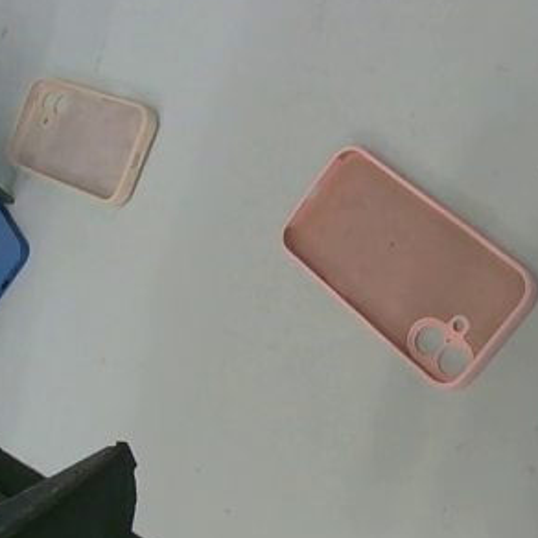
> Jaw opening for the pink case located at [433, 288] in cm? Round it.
About 7 cm
